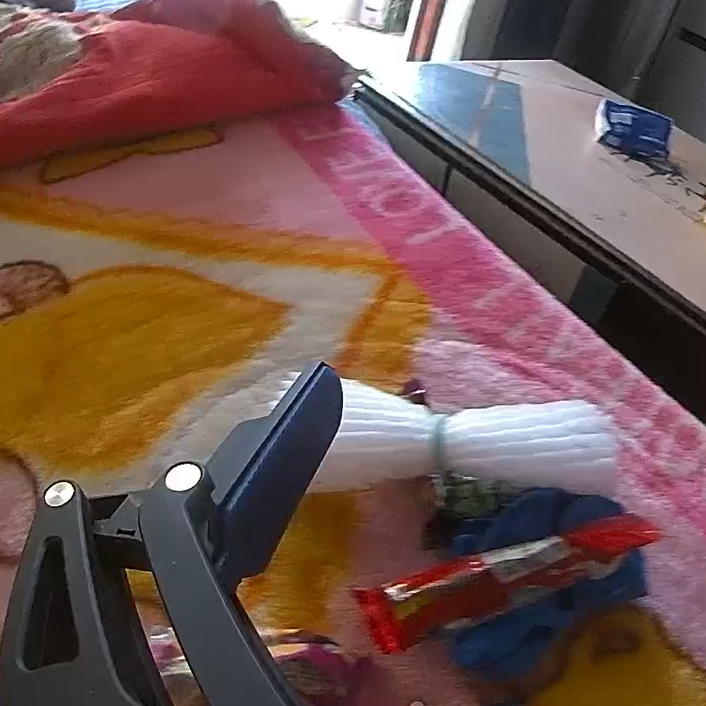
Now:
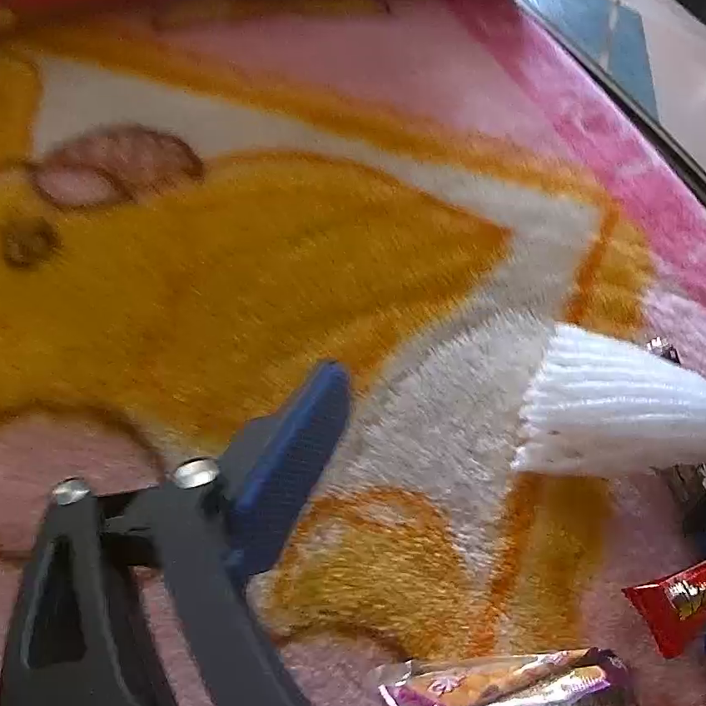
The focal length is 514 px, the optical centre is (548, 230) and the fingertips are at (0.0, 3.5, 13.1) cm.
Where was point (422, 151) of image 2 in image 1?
[225, 252]
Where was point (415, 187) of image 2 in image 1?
[215, 281]
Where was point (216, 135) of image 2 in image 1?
[78, 260]
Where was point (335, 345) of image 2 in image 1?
[148, 401]
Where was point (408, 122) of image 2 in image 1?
[217, 231]
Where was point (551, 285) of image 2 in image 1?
[322, 345]
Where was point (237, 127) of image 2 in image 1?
[92, 252]
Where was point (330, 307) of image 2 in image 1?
[146, 375]
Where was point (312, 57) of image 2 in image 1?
[151, 189]
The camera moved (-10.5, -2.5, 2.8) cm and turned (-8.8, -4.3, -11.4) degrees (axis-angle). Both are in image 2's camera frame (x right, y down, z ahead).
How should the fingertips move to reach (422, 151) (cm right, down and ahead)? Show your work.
Same point in image 1: (225, 252)
Lens distortion: too large to triangulate
Estimated depth ~ 24.2 cm
Right of the camera ~ -6.1 cm
Down from the camera ~ -3.8 cm
Offset = (right, down, depth) - fingertips = (-6.1, -3.8, 24.2) - (0.0, 3.5, 13.1) = (-6.1, -7.3, 11.1) cm
Would the fingertips close on that exact spot? no
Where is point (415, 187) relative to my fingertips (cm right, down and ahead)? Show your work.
Same point in image 1: (215, 281)
Lens distortion: too large to triangulate
Estimated depth ~ 22.5 cm
Right of the camera ~ -6.0 cm
Down from the camera ~ -1.9 cm
Offset = (right, down, depth) - fingertips = (-6.0, -1.9, 22.5) - (0.0, 3.5, 13.1) = (-6.0, -5.4, 9.4) cm
Would the fingertips close on that exact spot? no
